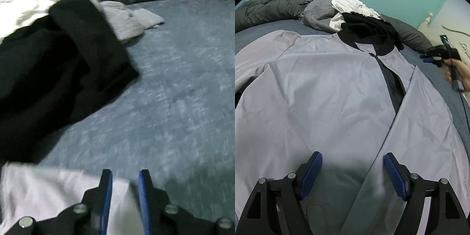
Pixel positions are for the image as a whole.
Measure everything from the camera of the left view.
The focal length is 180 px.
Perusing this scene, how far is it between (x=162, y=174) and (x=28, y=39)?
0.798 ft

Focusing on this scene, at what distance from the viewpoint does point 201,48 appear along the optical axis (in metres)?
0.277

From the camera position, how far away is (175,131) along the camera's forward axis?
20.3 cm

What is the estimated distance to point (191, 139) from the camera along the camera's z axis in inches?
7.55

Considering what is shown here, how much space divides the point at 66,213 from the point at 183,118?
180mm

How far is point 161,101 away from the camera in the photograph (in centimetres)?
23.3

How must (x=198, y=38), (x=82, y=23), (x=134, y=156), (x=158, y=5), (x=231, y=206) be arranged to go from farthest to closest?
(x=158, y=5) > (x=198, y=38) > (x=82, y=23) > (x=134, y=156) > (x=231, y=206)

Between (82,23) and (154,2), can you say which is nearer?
(82,23)

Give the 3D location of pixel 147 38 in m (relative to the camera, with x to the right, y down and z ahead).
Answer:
(0.059, -0.162, 0.332)

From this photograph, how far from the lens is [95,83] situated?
23.9 cm

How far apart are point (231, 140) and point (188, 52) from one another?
175 mm

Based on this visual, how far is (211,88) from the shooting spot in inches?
8.82

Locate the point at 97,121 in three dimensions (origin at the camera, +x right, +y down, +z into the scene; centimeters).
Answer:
(-2.8, 0.6, 24.0)

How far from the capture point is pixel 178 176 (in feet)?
0.567

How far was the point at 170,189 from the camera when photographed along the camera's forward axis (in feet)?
0.547

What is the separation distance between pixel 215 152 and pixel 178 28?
274 mm

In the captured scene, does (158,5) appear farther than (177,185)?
Yes
